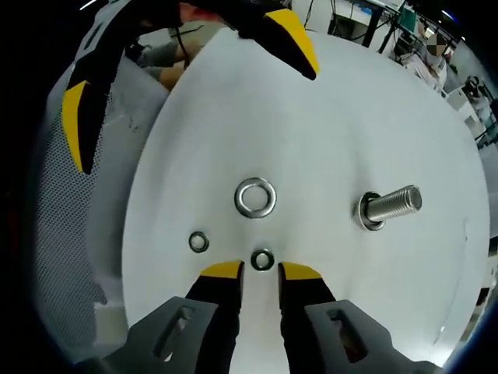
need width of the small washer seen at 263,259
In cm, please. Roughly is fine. Looks like 2 cm.
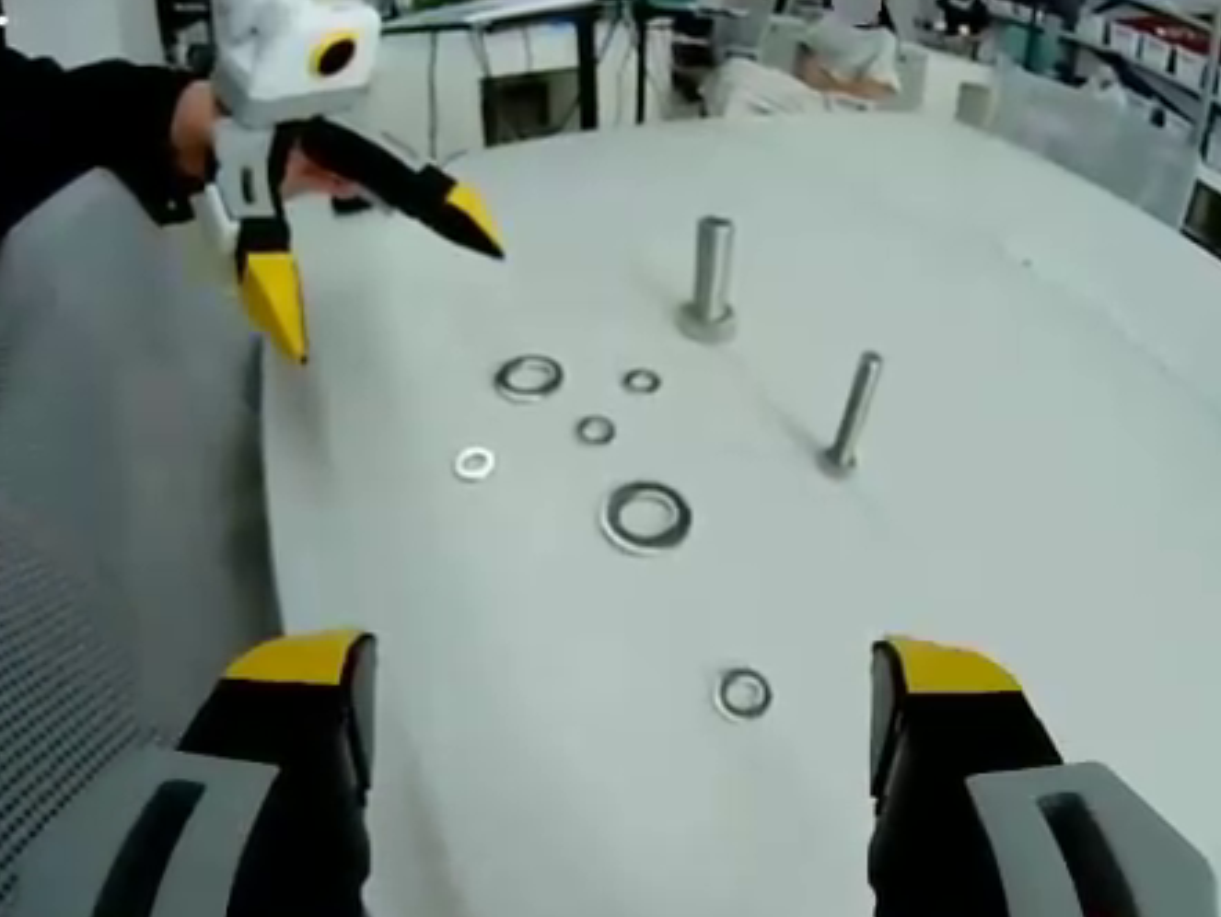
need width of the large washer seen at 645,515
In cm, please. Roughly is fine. Looks like 4 cm.
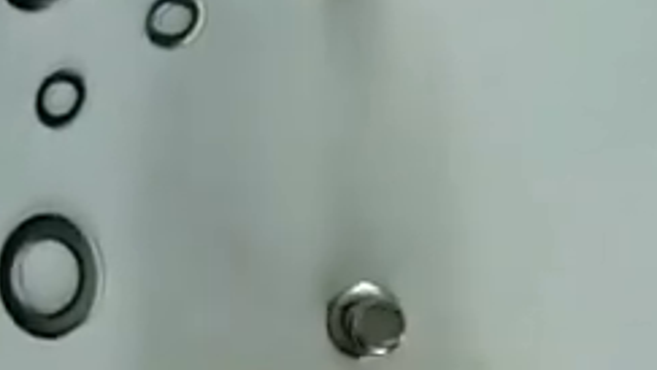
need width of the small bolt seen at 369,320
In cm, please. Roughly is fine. Looks like 2 cm.
